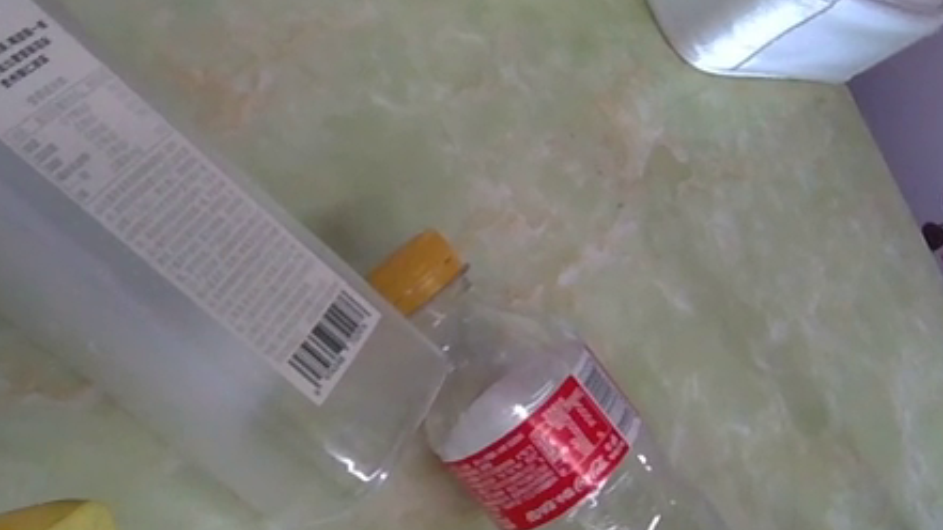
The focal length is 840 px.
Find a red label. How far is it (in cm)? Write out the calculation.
Pixel: (548, 466)
Edge pixels: (482, 505), (605, 416)
Size in the image = sqrt((605 - 482)^2 + (505 - 416)^2) = 152 px
Physical size ≈ 4.8 cm
Distance from the camera = focal length * physical size / size in the image = 840 * 4.8 / 152 = 26.5 cm
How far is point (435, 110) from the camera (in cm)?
35.6
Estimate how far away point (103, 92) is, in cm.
20.2
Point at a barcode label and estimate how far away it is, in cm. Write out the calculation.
Pixel: (623, 415)
Edge pixels: (582, 364), (635, 433)
Size in the image = sqrt((635 - 582)^2 + (433 - 364)^2) = 87 px
Physical size ≈ 2.9 cm
Distance from the camera = focal length * physical size / size in the image = 840 * 2.9 / 87 = 28.0 cm
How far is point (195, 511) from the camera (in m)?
0.234
